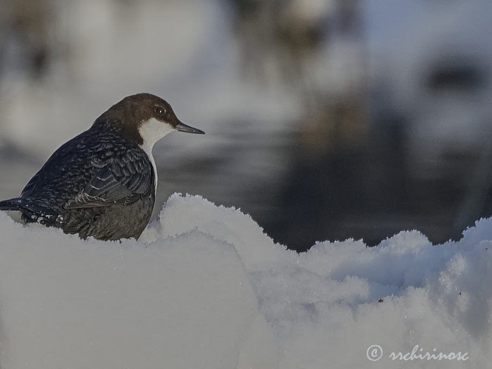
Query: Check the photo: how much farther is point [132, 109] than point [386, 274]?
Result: Depth difference is 188 mm.
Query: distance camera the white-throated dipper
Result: I'd estimate 670 mm.
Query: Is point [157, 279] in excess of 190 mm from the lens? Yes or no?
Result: Yes
